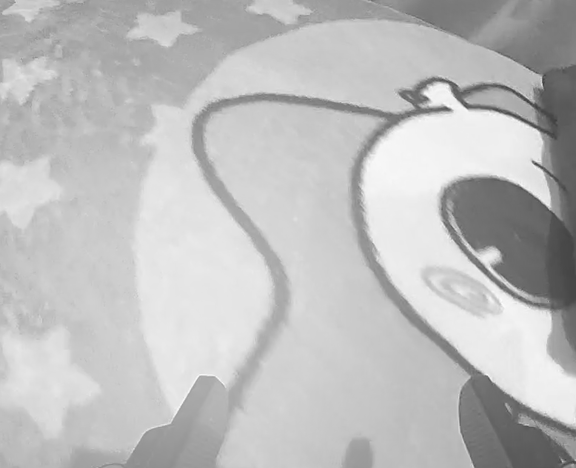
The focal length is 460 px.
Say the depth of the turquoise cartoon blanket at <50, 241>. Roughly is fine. 220 millimetres.
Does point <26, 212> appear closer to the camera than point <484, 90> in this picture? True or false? True.
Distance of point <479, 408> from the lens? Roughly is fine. 91 millimetres.
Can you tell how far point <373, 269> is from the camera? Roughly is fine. 234 millimetres.
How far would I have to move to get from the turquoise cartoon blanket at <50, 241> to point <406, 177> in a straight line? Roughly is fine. 210 millimetres.
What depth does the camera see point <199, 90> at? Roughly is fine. 293 millimetres.
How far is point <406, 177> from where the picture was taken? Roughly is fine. 273 millimetres.
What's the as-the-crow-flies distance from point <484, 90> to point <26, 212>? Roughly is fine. 347 millimetres.
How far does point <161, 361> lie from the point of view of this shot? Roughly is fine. 195 millimetres.
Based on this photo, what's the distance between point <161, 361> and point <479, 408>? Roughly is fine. 146 millimetres.
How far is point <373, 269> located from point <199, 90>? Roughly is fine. 166 millimetres.
